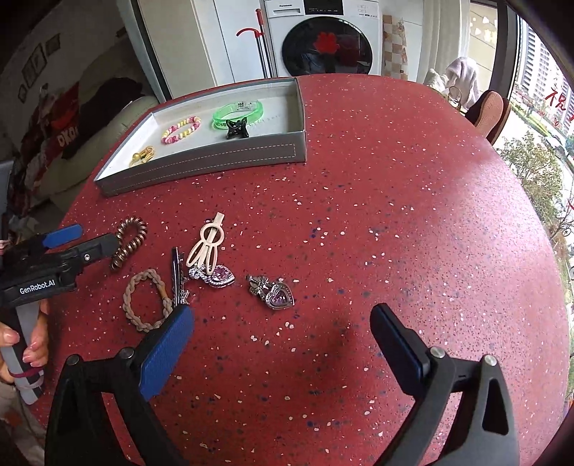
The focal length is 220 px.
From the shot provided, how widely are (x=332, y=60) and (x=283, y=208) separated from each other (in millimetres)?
1231

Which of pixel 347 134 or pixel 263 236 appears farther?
pixel 347 134

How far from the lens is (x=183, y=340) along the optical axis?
96mm

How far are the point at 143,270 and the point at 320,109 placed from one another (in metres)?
0.31

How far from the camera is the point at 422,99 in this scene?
0.978 feet

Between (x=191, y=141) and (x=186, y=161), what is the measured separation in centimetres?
8.9

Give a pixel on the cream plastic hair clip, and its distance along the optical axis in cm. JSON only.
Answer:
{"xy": [208, 244], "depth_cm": 16.0}

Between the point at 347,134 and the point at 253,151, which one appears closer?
the point at 253,151

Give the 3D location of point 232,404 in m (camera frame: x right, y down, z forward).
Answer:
(-0.031, 0.100, 0.110)

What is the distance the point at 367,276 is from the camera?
144 millimetres

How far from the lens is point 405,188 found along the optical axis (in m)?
0.18

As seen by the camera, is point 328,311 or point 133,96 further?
point 133,96

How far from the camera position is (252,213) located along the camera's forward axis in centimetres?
18.7

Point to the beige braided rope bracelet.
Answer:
(145, 301)

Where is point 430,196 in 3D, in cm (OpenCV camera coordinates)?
(14.2, -4.6, 17.2)

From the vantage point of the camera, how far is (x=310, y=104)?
0.964ft

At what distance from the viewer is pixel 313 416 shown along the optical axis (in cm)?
10.1

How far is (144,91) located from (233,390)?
160.0 centimetres

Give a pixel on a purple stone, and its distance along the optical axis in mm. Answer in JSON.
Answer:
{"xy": [272, 292], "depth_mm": 142}

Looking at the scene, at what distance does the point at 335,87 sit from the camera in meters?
0.34
